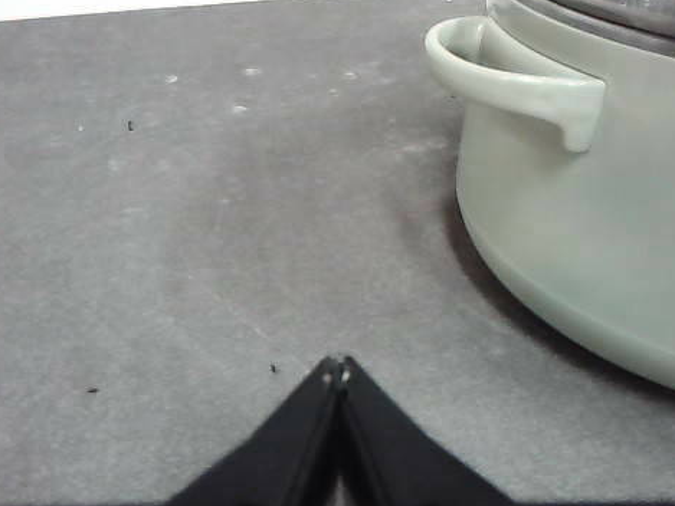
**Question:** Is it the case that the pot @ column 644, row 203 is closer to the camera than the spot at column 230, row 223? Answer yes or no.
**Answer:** Yes

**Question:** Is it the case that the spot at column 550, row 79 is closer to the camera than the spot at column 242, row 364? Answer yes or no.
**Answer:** Yes

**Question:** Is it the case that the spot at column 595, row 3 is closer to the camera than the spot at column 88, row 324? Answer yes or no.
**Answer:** Yes

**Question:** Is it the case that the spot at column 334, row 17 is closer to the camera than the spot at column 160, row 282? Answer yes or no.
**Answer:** No

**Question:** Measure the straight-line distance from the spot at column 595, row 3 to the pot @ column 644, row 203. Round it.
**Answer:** 6 centimeters

